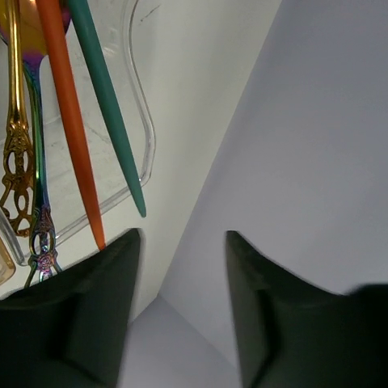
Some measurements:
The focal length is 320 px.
Robot, is the gold spoon near column 16, row 121 under 20 cm from your finger tips? True or false?
Answer:
true
Does the TCP fall short of the container near column 145, row 129 after 7 cm along its heading? True or false?
Answer:
true
How long is a straight line from the fingertips to the iridescent spoon near column 40, row 202, in cm? Roughly is fine.
Answer:
6
Looking at the image, is the container near column 145, row 129 situated on the gripper's left or right?
Answer:
left
